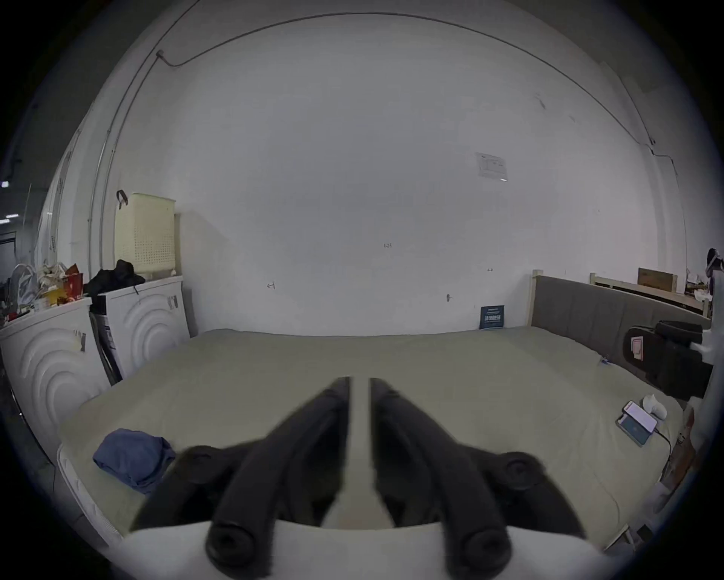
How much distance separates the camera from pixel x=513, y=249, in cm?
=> Maybe 108.5 cm.
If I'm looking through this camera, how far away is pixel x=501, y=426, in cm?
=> Close to 38.8 cm.
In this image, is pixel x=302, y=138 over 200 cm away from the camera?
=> no
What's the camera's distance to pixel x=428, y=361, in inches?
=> Approximately 31.0 in.
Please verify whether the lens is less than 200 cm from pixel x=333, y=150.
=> yes
